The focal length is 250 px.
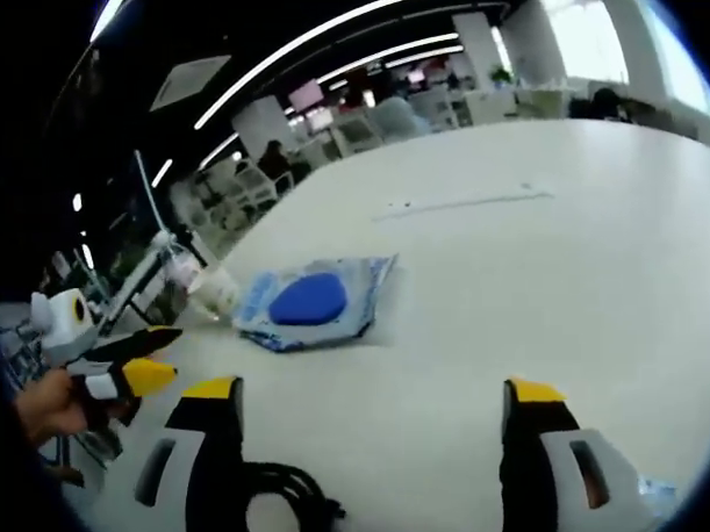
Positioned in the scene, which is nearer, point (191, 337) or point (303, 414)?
point (303, 414)

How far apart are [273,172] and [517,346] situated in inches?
126.67

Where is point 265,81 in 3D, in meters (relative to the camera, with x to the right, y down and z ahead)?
(-1.943, -3.879, 3.865)

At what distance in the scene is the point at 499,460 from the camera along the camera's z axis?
0.095 m

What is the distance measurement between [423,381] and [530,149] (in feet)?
1.768

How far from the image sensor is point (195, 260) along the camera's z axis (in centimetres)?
34.6

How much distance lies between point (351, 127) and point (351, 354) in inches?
100.23

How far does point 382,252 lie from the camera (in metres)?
0.320

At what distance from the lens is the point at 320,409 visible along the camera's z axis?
0.181m

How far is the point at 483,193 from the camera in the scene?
13.08 inches

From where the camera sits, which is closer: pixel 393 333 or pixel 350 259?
pixel 393 333

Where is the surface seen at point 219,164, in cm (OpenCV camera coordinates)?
(-291.6, -217.2, 436.0)

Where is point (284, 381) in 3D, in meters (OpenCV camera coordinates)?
(-0.072, 0.114, 0.219)

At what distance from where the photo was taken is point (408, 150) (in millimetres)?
693

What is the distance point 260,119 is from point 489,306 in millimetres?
5534

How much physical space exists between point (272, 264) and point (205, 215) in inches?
189.63

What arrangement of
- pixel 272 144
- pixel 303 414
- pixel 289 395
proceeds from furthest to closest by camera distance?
pixel 272 144 → pixel 289 395 → pixel 303 414

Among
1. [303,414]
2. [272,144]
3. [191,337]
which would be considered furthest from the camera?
[272,144]

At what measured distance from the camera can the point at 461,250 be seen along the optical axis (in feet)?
0.850

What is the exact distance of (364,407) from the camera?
0.169 metres

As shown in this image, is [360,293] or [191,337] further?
[191,337]

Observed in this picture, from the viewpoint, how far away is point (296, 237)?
48.5 centimetres
